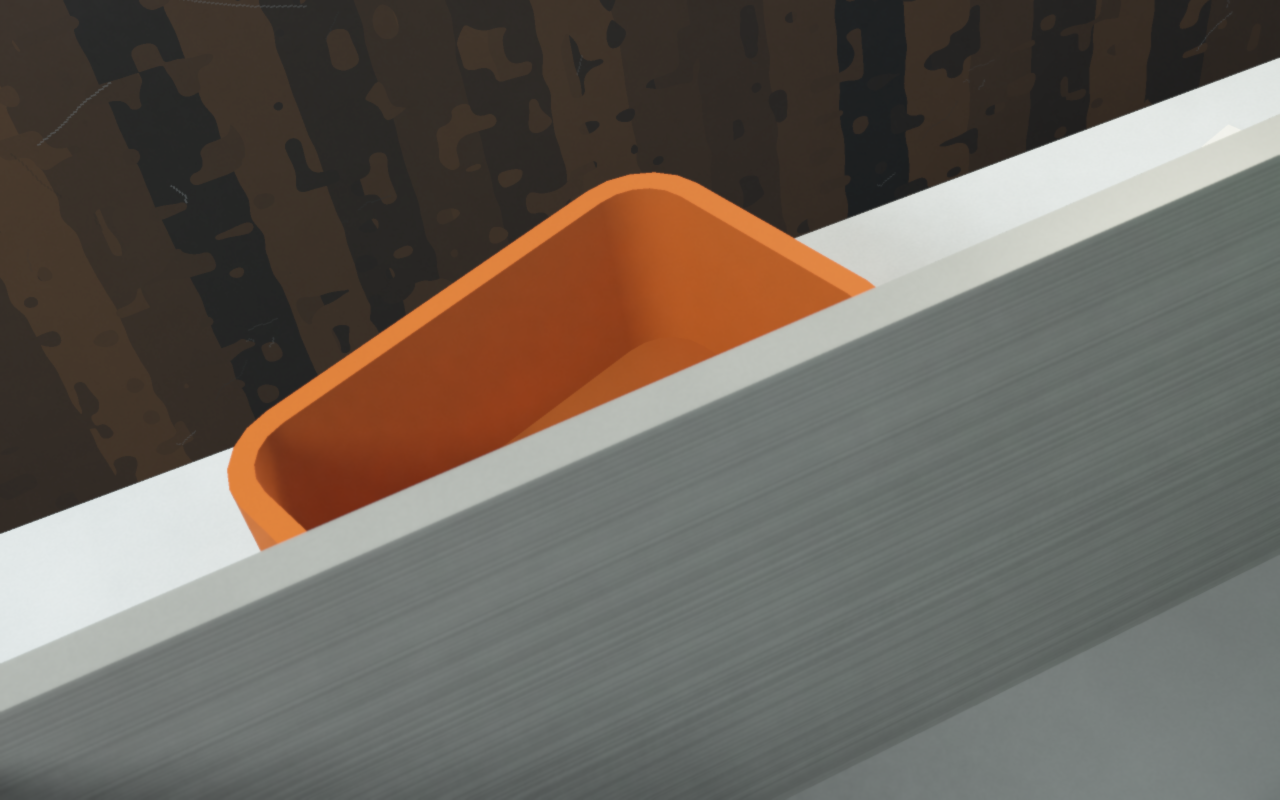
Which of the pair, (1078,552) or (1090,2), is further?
(1090,2)

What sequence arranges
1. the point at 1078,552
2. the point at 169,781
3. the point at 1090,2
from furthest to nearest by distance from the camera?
the point at 1090,2 → the point at 1078,552 → the point at 169,781

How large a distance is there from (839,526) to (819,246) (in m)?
0.180

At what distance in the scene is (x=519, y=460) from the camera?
22.5 cm

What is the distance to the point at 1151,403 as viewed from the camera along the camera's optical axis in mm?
277

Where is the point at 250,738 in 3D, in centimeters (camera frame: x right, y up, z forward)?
(-5.7, -5.0, 23.2)

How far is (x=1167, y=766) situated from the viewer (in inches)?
12.04

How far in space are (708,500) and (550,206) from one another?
436mm

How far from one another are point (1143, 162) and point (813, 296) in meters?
0.138

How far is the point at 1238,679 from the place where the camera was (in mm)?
317

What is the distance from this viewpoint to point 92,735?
0.218m

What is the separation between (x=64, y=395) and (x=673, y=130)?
271mm

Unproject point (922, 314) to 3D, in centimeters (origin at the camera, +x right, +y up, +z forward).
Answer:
(4.2, 1.3, 23.5)

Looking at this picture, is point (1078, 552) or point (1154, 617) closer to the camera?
point (1078, 552)

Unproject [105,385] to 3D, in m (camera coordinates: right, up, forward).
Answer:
(-0.216, 0.006, 0.640)

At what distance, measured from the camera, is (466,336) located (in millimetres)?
360

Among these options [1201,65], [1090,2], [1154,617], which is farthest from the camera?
[1201,65]

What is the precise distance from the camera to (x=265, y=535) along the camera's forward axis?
31.6 cm

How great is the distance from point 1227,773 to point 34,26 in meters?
0.438

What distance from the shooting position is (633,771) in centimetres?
28.2

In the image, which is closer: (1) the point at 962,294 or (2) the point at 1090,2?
(1) the point at 962,294

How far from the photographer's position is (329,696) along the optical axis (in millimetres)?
234
